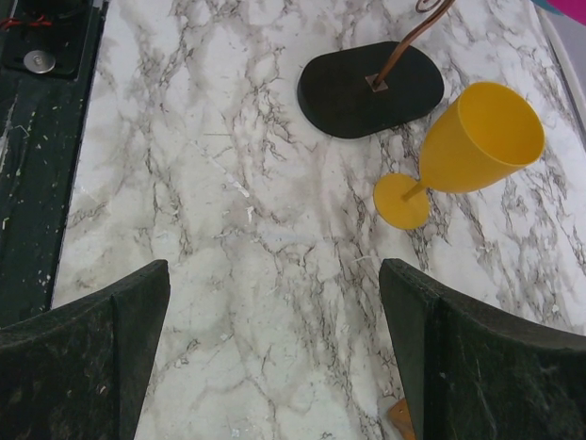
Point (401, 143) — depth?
Maybe 0.488 m.

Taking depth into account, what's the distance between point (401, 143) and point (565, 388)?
Estimated: 0.462 m.

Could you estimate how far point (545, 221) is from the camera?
About 0.505 m.

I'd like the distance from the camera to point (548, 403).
About 0.059 m from the camera.

